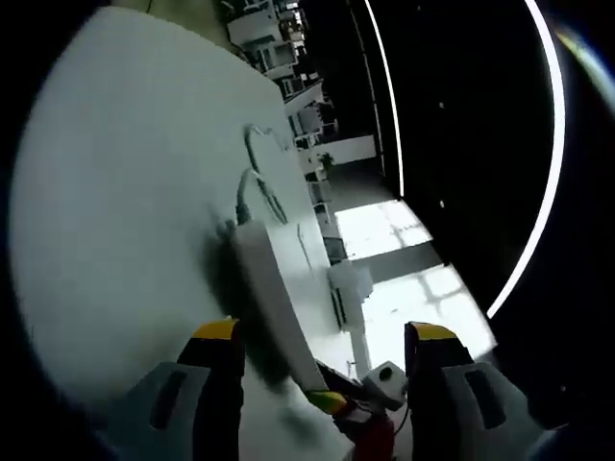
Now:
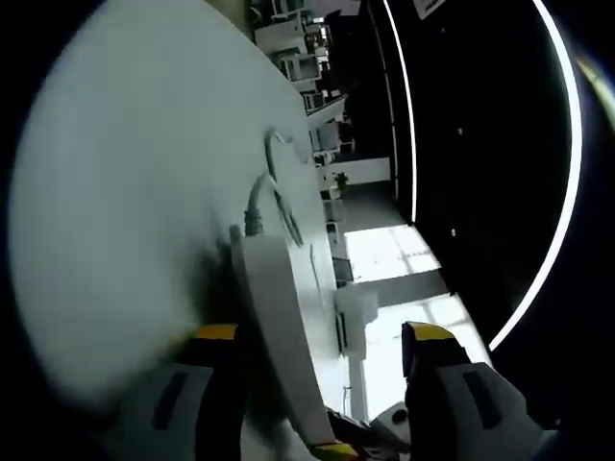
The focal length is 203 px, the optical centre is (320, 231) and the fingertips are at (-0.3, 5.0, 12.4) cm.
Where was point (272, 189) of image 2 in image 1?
[255, 178]
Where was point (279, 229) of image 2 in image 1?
[264, 212]
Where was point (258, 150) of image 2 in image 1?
[238, 145]
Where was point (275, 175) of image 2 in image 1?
[256, 165]
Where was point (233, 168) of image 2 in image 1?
[221, 164]
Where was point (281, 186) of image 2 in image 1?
[263, 174]
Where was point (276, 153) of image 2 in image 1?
[256, 145]
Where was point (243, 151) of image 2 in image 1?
[227, 148]
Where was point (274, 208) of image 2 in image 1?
[258, 195]
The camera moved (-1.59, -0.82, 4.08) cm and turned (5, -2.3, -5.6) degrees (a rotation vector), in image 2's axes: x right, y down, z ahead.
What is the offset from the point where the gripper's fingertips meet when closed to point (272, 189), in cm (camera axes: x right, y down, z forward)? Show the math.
Same point in image 1: (255, 178)
Lens distortion: small
Corrected for the turn = (255, 178) rotated by (-5, 2.3, 5.6) degrees = (269, 192)
Parallax in x = 269 - 272 = -3 px, too small to triangulate
Estimated depth: about 25.8 cm
Right of the camera: about -6.4 cm
Down from the camera: about -5.5 cm
Offset = (right, down, depth) - fingertips = (-6.4, -5.5, 25.8) - (-0.3, 5.0, 12.4) = (-6.1, -10.5, 13.4) cm
Between the fingers? no
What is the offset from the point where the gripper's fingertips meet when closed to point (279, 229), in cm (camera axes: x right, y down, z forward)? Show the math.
Same point in image 1: (264, 212)
Lens distortion: small
Corrected for the turn = (264, 212) rotated by (-5, 2.3, 5.6) degrees = (274, 225)
Parallax in x = 274 - 279 = -5 px, too small to triangulate
Estimated depth: about 26.6 cm
Right of the camera: about -5.6 cm
Down from the camera: about -0.3 cm
Offset = (right, down, depth) - fingertips = (-5.6, -0.3, 26.6) - (-0.3, 5.0, 12.4) = (-5.3, -5.3, 14.2) cm
Between the fingers? no
